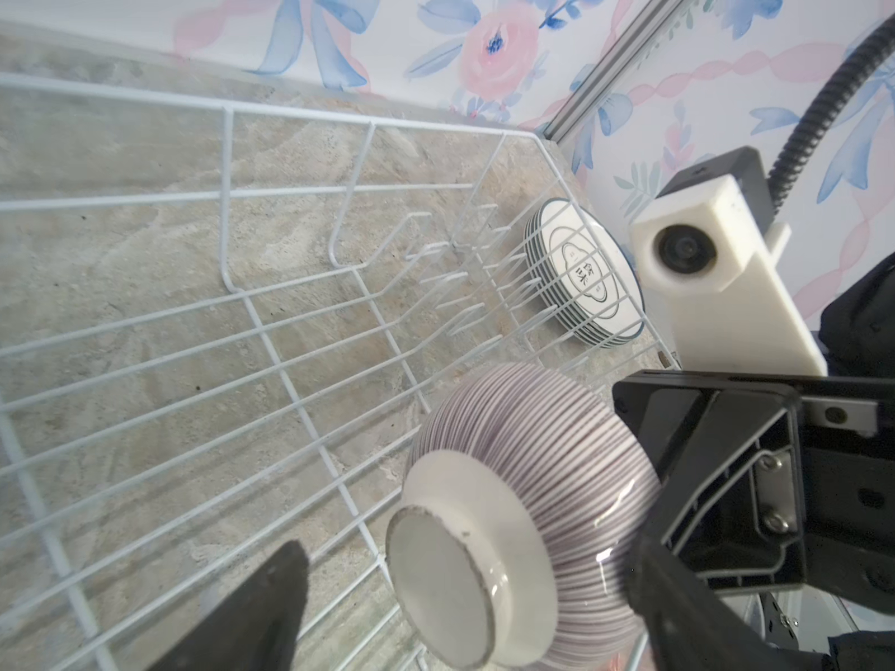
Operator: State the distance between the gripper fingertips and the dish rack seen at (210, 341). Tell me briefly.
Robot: It measures 8.9 inches.
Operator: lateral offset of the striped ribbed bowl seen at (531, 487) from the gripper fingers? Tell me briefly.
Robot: Estimate: 0.7 inches to the right.
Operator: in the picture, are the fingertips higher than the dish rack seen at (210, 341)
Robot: No.
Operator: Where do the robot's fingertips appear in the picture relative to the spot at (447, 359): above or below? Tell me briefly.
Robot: The robot's fingertips appear below the spot at (447, 359) in the picture.
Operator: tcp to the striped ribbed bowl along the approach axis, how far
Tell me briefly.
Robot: 0.7 inches from the fingertips.
